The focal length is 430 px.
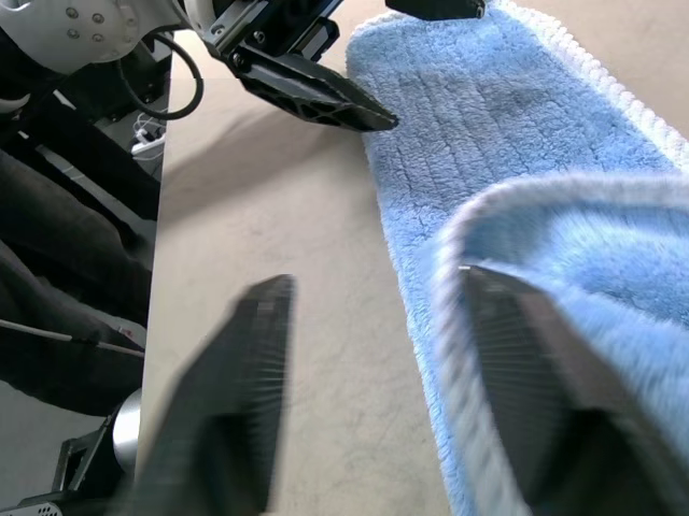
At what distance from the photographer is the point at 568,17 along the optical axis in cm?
21.9

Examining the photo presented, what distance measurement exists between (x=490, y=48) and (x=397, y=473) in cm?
20.1

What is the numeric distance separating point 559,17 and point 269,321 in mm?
238

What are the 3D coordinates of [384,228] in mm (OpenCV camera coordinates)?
(19, -12, 178)

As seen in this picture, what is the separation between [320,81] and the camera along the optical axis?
0.163m

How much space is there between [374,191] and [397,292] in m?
0.058

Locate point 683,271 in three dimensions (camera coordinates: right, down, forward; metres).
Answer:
(0.090, 0.004, 0.110)

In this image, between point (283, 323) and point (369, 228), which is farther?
point (369, 228)

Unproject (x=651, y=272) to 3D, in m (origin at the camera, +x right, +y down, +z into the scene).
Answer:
(0.085, 0.004, 0.113)

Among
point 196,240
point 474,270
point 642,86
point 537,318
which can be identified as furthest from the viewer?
point 196,240

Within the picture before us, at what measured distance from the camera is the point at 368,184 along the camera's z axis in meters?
0.206

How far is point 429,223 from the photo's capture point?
6.61 inches

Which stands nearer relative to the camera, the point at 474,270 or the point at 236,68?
the point at 474,270

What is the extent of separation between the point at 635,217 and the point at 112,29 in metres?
0.257

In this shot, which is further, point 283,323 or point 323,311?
point 323,311

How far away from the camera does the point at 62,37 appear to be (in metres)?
0.220

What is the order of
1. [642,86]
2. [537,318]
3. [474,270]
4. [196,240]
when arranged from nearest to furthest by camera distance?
[537,318], [474,270], [642,86], [196,240]

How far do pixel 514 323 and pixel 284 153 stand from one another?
20.2cm

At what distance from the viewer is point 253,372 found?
0.068 m

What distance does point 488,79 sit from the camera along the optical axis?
20.3 centimetres

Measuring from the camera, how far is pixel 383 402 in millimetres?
146

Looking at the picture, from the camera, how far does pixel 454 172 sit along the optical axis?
0.580ft

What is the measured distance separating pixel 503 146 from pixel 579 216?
0.162ft
